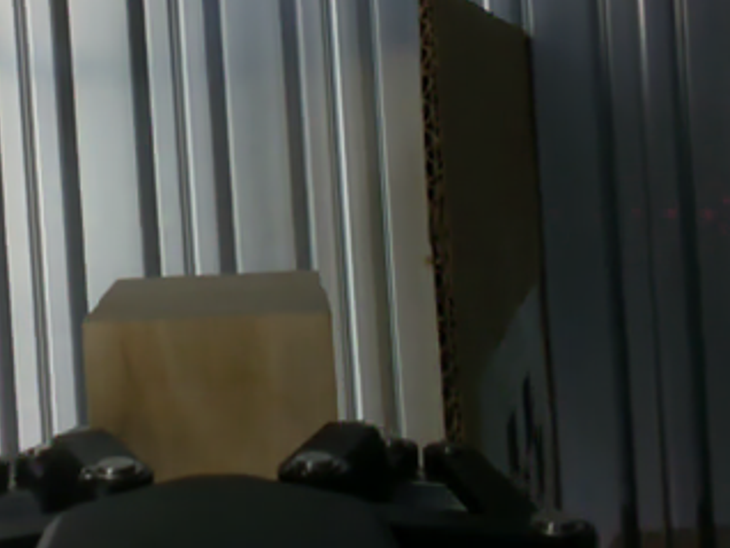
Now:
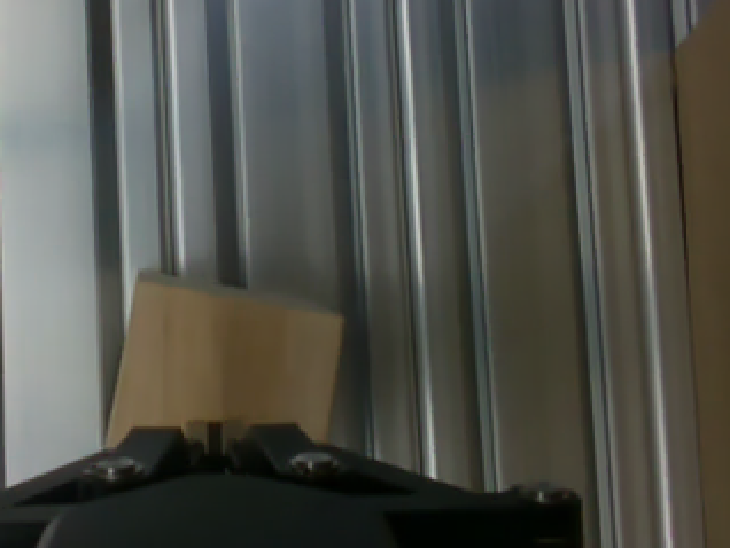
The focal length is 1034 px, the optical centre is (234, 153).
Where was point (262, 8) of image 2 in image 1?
[239, 7]
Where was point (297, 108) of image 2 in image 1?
[261, 72]
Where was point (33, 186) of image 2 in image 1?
[95, 123]
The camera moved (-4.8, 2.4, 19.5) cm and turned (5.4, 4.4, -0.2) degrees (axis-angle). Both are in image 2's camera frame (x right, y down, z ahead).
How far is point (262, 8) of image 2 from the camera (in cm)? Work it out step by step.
In image 1: (239, 7)
Lens distortion: small
With the camera's turn undone = (239, 7) rotated by (-5.4, -4.4, 0.2) degrees = (160, 105)
Parallax in x = 160 - 262 = -102 px
Pixels from centre = 160 - 234 = -74 px
Depth = (focal length * move right - pixels from centre * move ahead) / parallax = (1034 * (-4.8) - (-74) * 19.5) / (-102) = (-4963.2 - (-1443)) / (-102) = -3520.2 / (-102) = 34.5 cm
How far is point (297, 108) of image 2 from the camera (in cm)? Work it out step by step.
In image 1: (261, 72)
Lens distortion: small
With the camera's turn undone = (261, 72) rotated by (-5.4, -4.4, 0.2) degrees = (182, 170)
Parallax in x = 182 - 297 = -115 px
Pixels from centre = 182 - 234 = -52 px
Depth = (focal length * move right - pixels from centre * move ahead) / parallax = (1034 * (-4.8) - (-52) * 19.5) / (-115) = (-4963.2 - (-1014)) / (-115) = -3949.2 / (-115) = 34.3 cm
